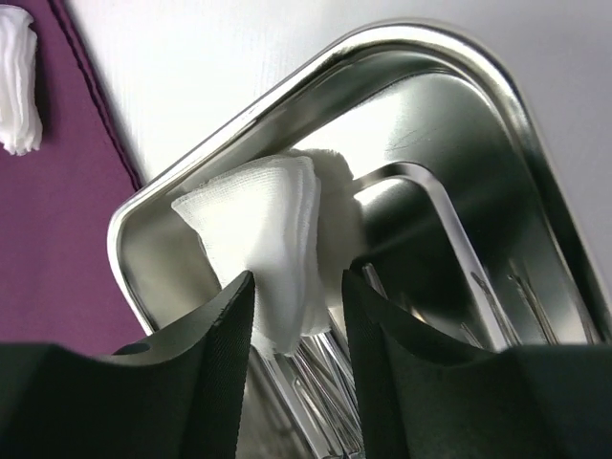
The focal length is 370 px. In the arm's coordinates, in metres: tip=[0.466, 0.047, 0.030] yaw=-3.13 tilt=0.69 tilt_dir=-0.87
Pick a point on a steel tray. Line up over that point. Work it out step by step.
Steel tray: pixel (277, 113)
Going straight down, the gripper lands at: (299, 278)
Offset right in the image ≈ 0.007 m (as if seen from straight overhead; perspective puts the point's pixel left of the landing spot)
Offset up in the image ≈ 0.065 m
Image right, in the arm's axes = (cos(yaw), sin(yaw)) = (cos(-3.13), sin(-3.13)) = (-1.000, -0.012)
Image up, in the arm's axes = (-sin(yaw), cos(yaw)) = (0.012, -1.000)
Move = offset right * image right + offset up * image up = 0.007 * (-1.000, -0.012) + 0.065 * (0.012, -1.000) = (-0.006, -0.065) m
Target = tip + move = (0.466, 0.047) + (-0.006, -0.065) = (0.460, -0.018) m
Length of the move = sqrt((-0.006)^2 + (-0.065)^2) = 0.065 m
Lined up already (within 0.02 m)? 0.065 >= 0.02, so no
